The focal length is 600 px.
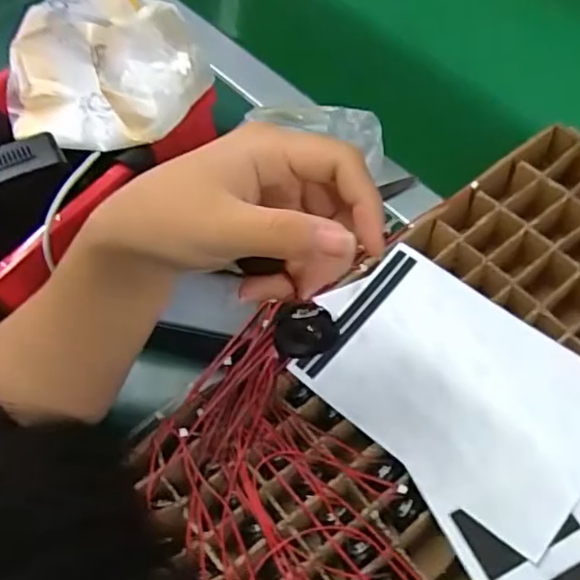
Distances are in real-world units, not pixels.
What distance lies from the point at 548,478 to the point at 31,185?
39.3 centimetres

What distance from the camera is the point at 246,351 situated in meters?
0.395

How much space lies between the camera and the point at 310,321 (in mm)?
272

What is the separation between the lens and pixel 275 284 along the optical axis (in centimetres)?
26.0

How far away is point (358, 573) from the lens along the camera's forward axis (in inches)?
12.85

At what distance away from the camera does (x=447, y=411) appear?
370 mm

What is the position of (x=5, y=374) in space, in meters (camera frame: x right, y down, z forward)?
(-0.156, 0.047, 0.338)

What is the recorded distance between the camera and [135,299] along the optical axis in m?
0.301

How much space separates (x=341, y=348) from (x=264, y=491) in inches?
4.04

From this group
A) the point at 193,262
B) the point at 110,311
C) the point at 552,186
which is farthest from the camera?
the point at 552,186

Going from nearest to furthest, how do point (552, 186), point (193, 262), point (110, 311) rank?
point (193, 262) < point (110, 311) < point (552, 186)

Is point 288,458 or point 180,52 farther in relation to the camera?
point 180,52

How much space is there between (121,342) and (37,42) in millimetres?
314

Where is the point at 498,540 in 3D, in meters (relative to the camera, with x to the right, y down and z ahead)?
(0.114, 0.137, 0.321)

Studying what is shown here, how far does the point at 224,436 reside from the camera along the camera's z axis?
374 mm

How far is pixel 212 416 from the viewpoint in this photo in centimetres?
38.2

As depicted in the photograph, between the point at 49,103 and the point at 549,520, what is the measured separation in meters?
0.477

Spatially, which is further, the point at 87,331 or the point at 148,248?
the point at 87,331

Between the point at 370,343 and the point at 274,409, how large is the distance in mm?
77

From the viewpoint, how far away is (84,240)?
28.0cm

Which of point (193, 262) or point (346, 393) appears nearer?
point (193, 262)

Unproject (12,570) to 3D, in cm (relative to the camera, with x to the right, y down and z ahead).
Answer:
(-11.5, 11.7, 25.3)

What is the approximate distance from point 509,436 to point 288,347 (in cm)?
16.1
